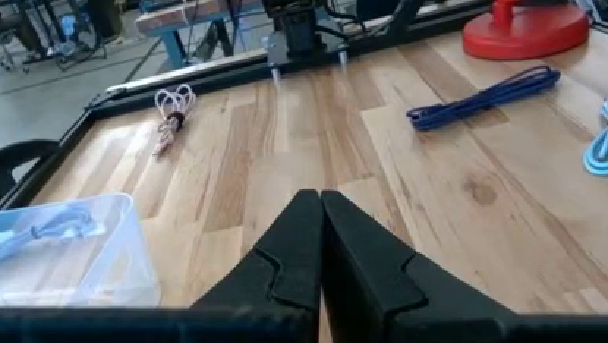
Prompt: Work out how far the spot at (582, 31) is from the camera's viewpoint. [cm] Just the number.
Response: 58

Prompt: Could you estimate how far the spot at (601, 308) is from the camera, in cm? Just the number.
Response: 27

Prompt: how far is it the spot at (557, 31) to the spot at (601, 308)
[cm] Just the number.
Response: 41

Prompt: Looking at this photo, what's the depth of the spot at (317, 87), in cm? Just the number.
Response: 67

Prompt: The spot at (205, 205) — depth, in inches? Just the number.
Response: 18

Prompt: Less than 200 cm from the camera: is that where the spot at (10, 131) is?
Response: No.

